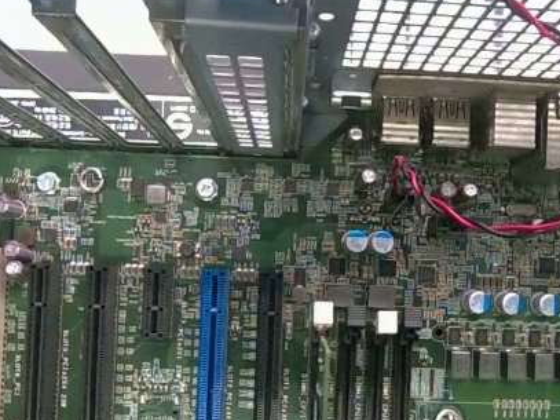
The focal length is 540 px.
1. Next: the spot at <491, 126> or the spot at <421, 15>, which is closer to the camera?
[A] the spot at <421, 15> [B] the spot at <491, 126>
[A] the spot at <421, 15>
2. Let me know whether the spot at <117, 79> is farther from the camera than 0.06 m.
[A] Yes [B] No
[A] Yes
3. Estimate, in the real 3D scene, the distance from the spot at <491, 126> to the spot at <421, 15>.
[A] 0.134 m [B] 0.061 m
[B] 0.061 m
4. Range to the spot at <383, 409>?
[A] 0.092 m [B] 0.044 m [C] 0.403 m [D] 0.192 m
[D] 0.192 m
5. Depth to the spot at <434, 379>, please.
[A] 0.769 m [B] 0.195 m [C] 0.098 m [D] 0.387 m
[B] 0.195 m
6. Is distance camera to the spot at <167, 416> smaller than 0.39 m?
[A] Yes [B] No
[A] Yes
